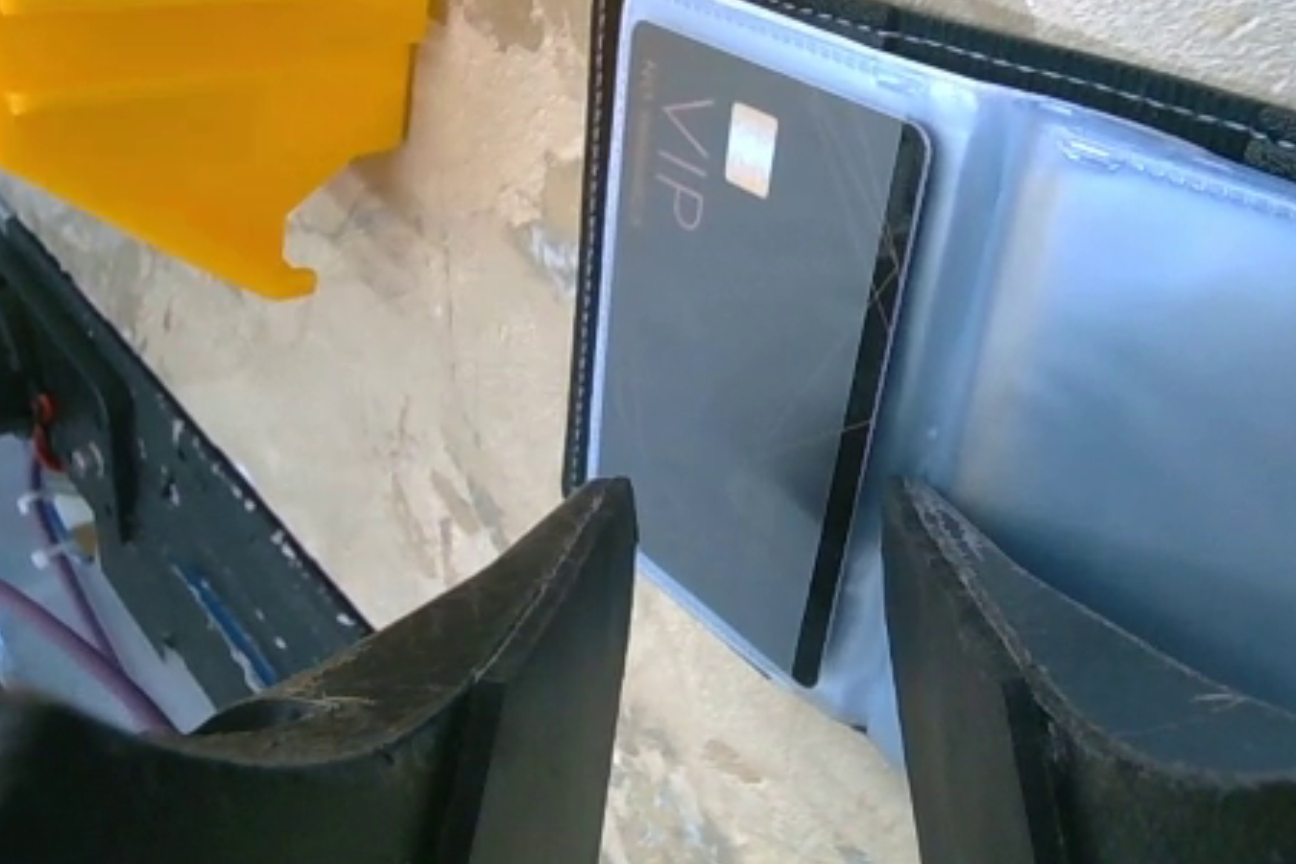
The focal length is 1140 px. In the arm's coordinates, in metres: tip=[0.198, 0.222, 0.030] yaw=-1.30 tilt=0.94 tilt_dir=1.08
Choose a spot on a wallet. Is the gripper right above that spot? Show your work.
Wallet: pixel (1288, 384)
Where the gripper would land: (808, 480)
Error right in the image ≈ 0.062 m
Error up in the image ≈ 0.028 m
Image right, in the arm's axes = (cos(yaw), sin(yaw)) = (cos(-1.30), sin(-1.30)) = (0.267, -0.964)
Image up, in the arm's axes = (-sin(yaw), cos(yaw)) = (0.964, 0.267)
Move = error right × image right + error up × image up = 0.062 × (0.267, -0.964) + 0.028 × (0.964, 0.267) = (0.044, -0.052) m
New position = tip + move = (0.198, 0.222) + (0.044, -0.052) = (0.242, 0.170) m
Distance to move = √(0.044² + (-0.052)²) = 0.068 m
Lined up (within 0.02 m)? 0.068 ≥ 0.02, so no
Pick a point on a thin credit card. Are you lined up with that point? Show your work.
Thin credit card: pixel (761, 191)
Where the gripper would land: (808, 480)
Error right in the image ≈ -0.007 m
Error up in the image ≈ 0.039 m
Image right, in the arm's axes = (cos(yaw), sin(yaw)) = (cos(-1.30), sin(-1.30)) = (0.267, -0.964)
Image up, in the arm's axes = (-sin(yaw), cos(yaw)) = (0.964, 0.267)
Move = error right × image right + error up × image up = -0.007 × (0.267, -0.964) + 0.039 × (0.964, 0.267) = (0.036, 0.017) m
New position = tip + move = (0.198, 0.222) + (0.036, 0.017) = (0.234, 0.239) m
Distance to move = √(0.036² + 0.017²) = 0.040 m
Lined up (within 0.02 m)? 0.040 ≥ 0.02, so no
